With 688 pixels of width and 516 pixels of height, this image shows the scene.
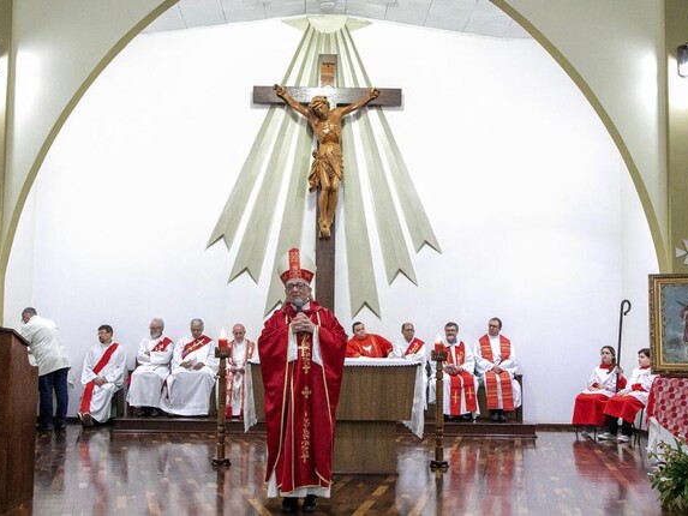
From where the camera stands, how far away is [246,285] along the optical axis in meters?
11.2

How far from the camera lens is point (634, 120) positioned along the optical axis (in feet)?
23.0

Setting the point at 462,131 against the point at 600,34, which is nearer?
the point at 600,34

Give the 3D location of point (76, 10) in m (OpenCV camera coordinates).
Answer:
(-2.00, -1.86, 7.09)

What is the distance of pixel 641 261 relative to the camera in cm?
1047

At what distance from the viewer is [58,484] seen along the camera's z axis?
20.8 ft

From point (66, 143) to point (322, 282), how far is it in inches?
140

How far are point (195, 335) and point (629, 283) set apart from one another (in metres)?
5.04

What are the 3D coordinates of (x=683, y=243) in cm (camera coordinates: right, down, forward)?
(249, -11, 689)

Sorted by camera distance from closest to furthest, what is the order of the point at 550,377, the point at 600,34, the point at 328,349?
the point at 328,349, the point at 600,34, the point at 550,377

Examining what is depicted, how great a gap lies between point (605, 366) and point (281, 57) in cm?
528

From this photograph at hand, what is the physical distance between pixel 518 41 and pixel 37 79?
6464 mm

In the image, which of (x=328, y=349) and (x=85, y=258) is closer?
(x=328, y=349)

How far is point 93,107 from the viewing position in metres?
11.4

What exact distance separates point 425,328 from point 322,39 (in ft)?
12.2

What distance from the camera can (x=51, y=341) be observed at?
32.6 ft

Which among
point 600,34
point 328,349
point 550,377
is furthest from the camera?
point 550,377

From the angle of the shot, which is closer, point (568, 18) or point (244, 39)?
point (568, 18)

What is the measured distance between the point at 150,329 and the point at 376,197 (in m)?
3.05

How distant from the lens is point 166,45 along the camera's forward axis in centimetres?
1150

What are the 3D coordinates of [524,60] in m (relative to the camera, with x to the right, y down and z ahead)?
(2.21, -2.42, 11.55)

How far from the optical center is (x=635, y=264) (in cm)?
1067

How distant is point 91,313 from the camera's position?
1122 cm
